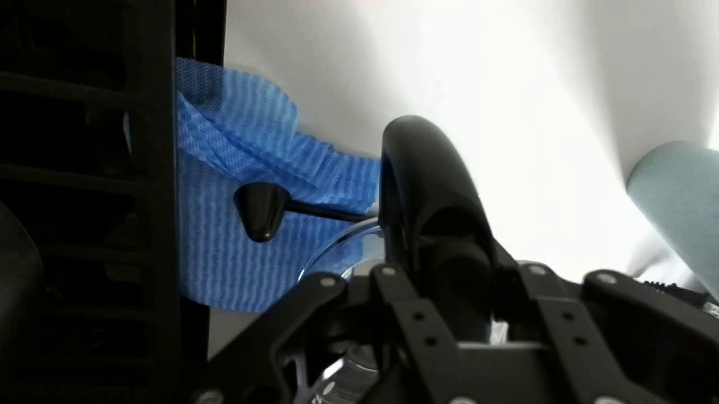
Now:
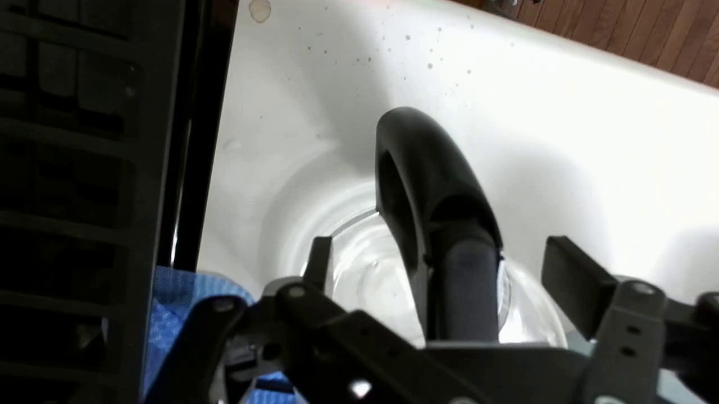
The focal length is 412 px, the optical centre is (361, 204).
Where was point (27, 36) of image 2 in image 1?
out of view
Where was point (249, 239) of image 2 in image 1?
[284, 21]
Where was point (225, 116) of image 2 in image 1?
out of view
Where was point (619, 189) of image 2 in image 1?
out of view
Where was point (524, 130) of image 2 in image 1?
out of view
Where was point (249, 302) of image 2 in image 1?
[290, 105]
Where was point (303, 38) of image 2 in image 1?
out of view
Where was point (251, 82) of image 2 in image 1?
out of view
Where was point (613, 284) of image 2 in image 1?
on the gripper
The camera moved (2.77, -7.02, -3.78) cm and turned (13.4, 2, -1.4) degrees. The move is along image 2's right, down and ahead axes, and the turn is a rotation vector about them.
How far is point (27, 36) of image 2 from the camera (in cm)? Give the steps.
Same point in image 1: out of view, so can't triangulate
Depth by eye ≈ 20.6 cm
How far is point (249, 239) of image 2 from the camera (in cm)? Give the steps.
Same point in image 1: (284, 21)
Lens distortion: small
With the camera's turn undone = (284, 21) rotated by (-13.4, -2, 1.4) degrees = (278, 125)
Parallax in y = 125 - 239 = -114 px
Pixels from centre = 125 - 204 = -79 px
Depth = (focal length * move down - pixels from centre * move ahead) / parallax = (412 * (-7.02) - (-79) * (-3.78)) / (-114) = (-2892.24 - 298.62) / (-114) = -3190.86 / (-114) = 28.0 cm
